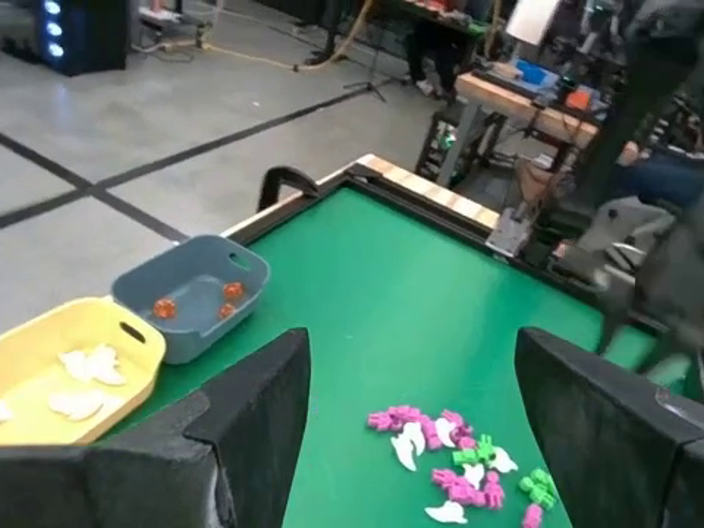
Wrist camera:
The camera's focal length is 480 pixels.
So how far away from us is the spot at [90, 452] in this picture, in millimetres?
36 mm
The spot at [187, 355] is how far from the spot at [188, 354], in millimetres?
3 mm
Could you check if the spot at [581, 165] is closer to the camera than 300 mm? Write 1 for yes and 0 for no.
0
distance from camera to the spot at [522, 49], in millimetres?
1846 mm
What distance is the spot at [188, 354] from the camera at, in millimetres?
460 mm
